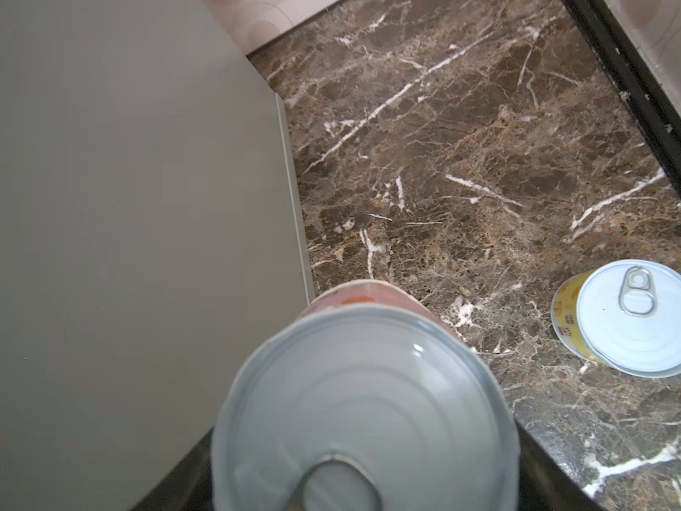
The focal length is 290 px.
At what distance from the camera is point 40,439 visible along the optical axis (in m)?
0.115

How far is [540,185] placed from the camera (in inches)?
10.76

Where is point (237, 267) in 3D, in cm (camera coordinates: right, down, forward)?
(-8.2, 0.9, 24.0)

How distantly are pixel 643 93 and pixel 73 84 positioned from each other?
470 mm

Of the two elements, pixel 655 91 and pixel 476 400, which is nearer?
pixel 476 400

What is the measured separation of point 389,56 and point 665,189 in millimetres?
328

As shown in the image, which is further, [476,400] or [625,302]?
[625,302]

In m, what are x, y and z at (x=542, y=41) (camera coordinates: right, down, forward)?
(0.227, -0.224, 0.298)

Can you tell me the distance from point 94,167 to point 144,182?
0.026m

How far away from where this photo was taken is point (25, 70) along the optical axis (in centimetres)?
14.4

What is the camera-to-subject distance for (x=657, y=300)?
17.9cm

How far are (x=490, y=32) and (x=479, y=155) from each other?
151 millimetres

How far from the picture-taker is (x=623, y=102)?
0.269 meters

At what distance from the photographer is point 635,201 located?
240mm

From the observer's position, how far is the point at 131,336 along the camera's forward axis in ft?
0.502

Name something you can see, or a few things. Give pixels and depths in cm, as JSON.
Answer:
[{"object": "yellow-labelled can", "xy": [631, 318], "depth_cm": 18.4}]

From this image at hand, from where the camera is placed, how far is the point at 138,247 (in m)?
0.169
